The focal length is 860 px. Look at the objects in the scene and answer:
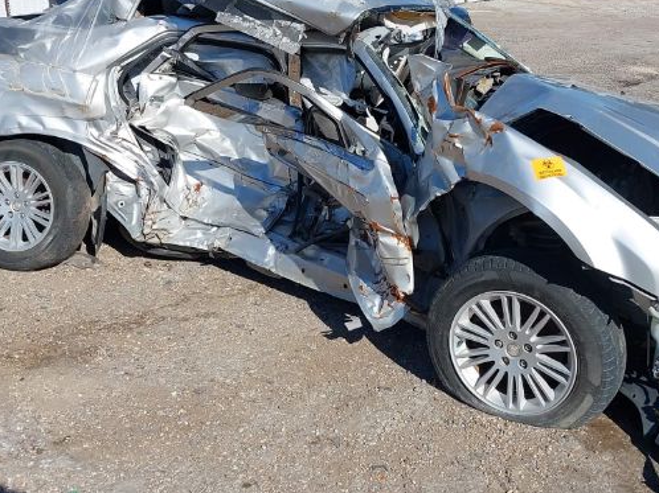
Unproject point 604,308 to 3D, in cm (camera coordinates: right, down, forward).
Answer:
(115, 26, 360)

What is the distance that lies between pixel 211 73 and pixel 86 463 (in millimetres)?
2548

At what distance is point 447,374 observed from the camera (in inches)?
157

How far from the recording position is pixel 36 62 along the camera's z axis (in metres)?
5.32

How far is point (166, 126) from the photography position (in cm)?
513

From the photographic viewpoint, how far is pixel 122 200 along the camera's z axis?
5186 millimetres

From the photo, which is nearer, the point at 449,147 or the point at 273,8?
the point at 449,147

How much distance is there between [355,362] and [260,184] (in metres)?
1.21

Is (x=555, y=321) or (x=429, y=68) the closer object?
(x=555, y=321)

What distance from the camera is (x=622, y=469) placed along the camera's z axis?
3.59 meters

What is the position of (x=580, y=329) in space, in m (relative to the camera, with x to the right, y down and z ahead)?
(1.03, 0.34, 3.52)

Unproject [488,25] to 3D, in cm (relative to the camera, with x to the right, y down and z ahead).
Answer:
(420, -582, 2243)

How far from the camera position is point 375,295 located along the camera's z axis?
414 cm

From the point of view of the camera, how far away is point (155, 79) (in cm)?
518

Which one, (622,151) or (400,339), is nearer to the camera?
(622,151)

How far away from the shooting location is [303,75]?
4.68 metres

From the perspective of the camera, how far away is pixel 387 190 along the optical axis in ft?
12.7

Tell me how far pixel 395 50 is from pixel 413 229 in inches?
44.1

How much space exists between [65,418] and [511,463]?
197cm

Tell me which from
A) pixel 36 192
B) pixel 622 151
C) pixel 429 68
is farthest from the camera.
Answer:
pixel 36 192

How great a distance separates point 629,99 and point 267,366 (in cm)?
239

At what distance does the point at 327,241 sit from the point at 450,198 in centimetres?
92

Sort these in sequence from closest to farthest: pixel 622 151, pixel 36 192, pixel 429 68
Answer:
pixel 622 151, pixel 429 68, pixel 36 192
